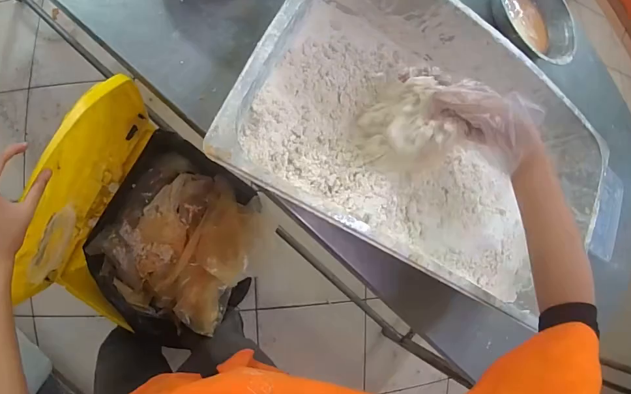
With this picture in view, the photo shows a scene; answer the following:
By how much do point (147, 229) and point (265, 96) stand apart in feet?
1.499

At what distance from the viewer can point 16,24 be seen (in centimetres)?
102.2

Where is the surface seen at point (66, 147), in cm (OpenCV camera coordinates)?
(-31.4, -6.9, 43.9)

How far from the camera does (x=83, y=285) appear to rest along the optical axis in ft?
2.771

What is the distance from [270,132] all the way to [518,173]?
0.281 m

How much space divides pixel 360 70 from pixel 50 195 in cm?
45.2

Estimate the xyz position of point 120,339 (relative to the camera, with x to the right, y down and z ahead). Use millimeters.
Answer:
(-417, 304, 751)

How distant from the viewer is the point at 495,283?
0.580 meters

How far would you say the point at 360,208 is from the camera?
0.482 meters

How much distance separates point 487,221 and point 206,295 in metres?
0.544

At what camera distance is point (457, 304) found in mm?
597

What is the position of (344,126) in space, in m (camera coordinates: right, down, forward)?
(0.039, -0.095, 0.532)

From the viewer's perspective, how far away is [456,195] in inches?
23.02

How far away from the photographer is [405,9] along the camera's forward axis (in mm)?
493

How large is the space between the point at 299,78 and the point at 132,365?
2.139 ft

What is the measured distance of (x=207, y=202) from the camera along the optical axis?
31.33 inches

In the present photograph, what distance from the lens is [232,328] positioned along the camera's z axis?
0.745 meters
